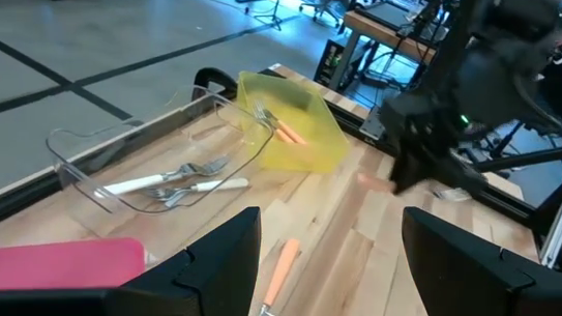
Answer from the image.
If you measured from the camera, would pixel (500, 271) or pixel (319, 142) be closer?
pixel (500, 271)

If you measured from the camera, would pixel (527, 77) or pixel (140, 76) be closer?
pixel (527, 77)

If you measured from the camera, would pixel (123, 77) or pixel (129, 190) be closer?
pixel (129, 190)

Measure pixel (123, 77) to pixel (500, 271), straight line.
254.2 centimeters

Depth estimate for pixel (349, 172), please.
67.3 centimeters

